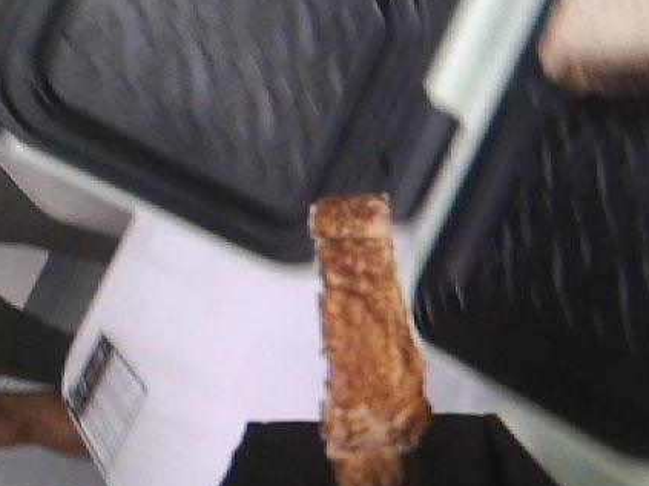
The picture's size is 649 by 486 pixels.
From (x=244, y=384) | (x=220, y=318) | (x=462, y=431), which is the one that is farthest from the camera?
(x=220, y=318)

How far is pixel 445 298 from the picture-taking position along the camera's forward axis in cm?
28.1

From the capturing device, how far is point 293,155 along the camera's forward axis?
0.974ft

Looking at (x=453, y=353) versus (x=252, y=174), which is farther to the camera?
(x=252, y=174)

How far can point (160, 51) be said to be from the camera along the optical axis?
272mm

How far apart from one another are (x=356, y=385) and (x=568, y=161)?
7.21 inches

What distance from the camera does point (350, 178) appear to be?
303 mm

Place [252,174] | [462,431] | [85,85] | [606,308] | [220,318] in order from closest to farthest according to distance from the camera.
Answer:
[462,431], [606,308], [85,85], [252,174], [220,318]

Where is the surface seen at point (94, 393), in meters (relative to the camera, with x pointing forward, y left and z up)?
(0.641, 0.193, -0.126)

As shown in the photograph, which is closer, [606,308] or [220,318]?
[606,308]

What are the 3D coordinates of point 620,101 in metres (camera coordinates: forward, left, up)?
(0.254, -0.100, 0.048)

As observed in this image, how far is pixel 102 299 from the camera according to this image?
27.44 inches

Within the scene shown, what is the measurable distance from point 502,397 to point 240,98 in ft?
0.472

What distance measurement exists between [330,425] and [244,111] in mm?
200

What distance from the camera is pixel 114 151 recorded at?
0.268 meters

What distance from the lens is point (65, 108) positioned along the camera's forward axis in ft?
0.854

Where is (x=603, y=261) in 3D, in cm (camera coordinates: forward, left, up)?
(23.8, -8.9, -0.6)

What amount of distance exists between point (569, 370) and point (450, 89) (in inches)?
5.18

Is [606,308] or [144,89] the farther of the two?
[144,89]

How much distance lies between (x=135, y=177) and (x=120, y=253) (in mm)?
448

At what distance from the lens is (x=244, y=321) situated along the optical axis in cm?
49.3

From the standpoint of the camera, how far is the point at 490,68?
30.6 centimetres
